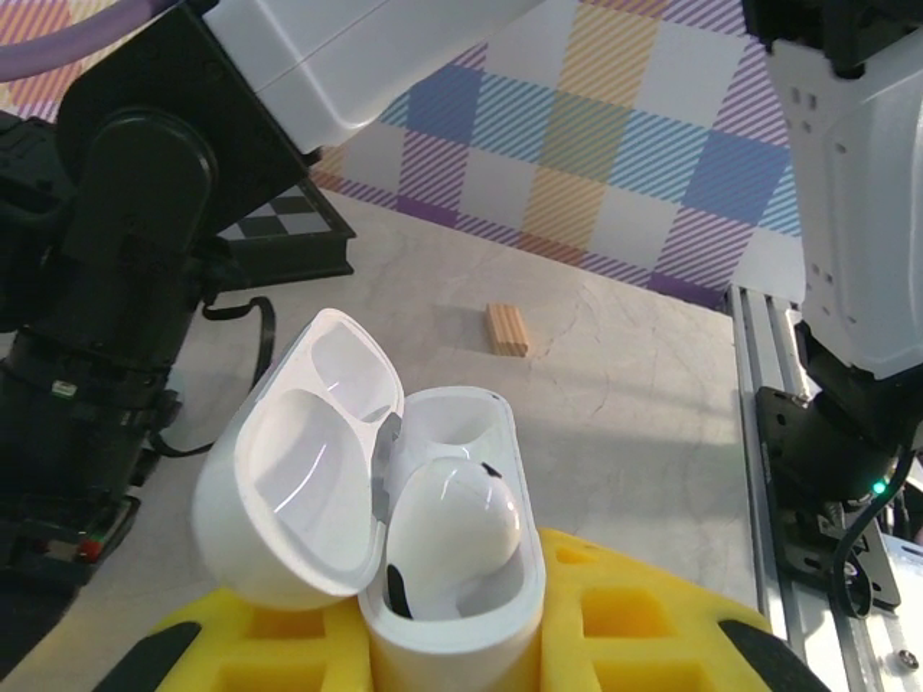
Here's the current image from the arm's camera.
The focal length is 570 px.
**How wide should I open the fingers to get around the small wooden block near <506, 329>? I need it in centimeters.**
Probably around 3.2 cm.

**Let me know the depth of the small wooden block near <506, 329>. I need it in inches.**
I'd estimate 19.6 in.

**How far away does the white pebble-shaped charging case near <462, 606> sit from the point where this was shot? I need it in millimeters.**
Estimated at 61 mm.

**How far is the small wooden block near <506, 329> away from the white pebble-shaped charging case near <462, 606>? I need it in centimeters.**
I'd say 44.2 cm.

